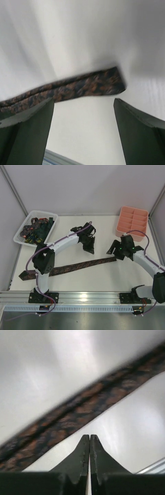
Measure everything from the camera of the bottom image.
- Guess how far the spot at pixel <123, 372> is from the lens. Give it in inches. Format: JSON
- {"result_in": 9.1}
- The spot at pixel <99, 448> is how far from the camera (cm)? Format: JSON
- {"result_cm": 11.1}
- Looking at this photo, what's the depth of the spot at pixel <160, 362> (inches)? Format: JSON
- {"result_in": 9.2}
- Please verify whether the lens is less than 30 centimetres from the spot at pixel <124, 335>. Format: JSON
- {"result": true}
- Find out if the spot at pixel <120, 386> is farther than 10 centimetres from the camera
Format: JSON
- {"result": true}
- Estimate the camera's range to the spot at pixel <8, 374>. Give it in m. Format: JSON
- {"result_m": 0.190}
